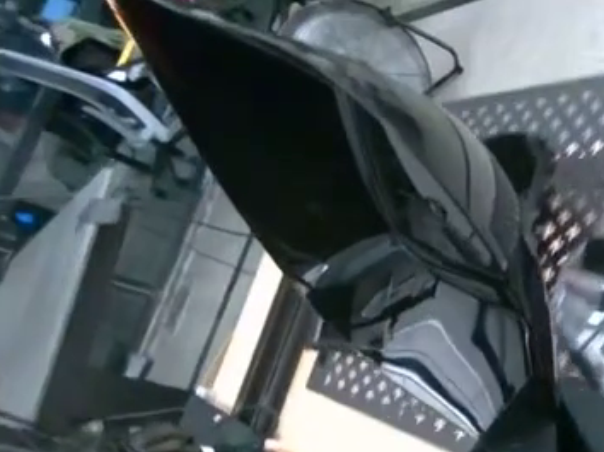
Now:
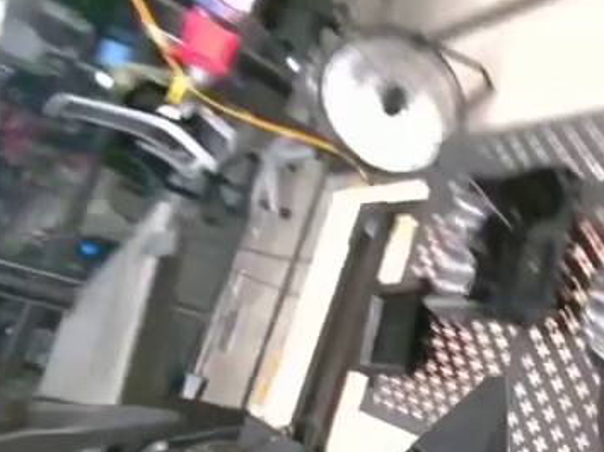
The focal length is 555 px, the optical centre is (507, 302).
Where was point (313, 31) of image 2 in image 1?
[278, 3]
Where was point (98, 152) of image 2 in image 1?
[36, 114]
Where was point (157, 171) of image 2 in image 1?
[103, 138]
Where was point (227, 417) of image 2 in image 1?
[171, 397]
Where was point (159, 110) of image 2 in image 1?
[109, 73]
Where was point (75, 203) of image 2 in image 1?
[10, 167]
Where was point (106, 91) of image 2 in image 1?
[48, 49]
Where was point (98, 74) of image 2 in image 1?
[41, 32]
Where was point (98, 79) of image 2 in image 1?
[41, 37]
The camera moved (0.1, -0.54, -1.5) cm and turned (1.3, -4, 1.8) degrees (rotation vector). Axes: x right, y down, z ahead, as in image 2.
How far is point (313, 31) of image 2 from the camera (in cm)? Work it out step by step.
Match in image 1: (278, 3)
Lens distortion: small
With the camera's turn undone = (278, 3) rotated by (-1.3, 4, -1.8) degrees = (316, 33)
Shift in x = 316 - 313 = 3 px, too small to triangulate
Depth by eye: about 345.8 cm
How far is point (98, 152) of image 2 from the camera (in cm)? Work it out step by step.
Match in image 1: (36, 114)
Lens distortion: too large to triangulate
Depth by eye: about 319.0 cm
